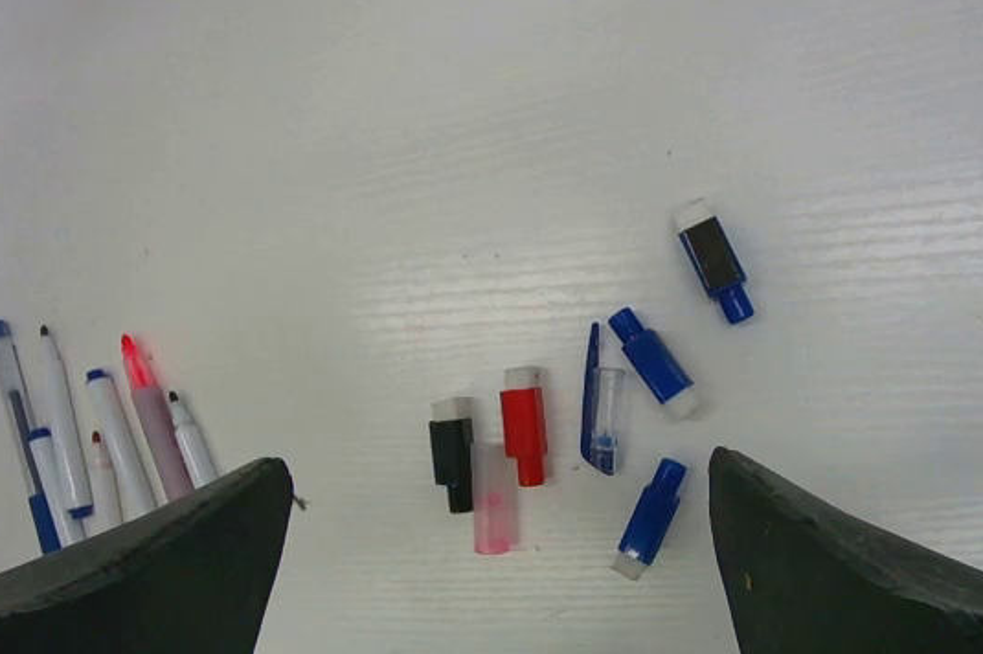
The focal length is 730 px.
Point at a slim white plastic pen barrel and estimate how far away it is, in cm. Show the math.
Position in the image: (59, 403)
Edge pixels: (42, 328), (81, 517)
Size in pixels = sqrt((81 - 42)^2 + (517 - 328)^2) = 193 px
Physical size ≈ 8.7 cm
Distance = focal length * physical size / size in pixels = 730 * 8.7 / 193 = 32.9 cm
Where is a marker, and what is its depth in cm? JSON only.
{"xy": [147, 401], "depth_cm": 30.1}
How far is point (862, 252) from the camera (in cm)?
22.3
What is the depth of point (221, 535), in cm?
11.5
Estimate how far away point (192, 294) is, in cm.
30.1
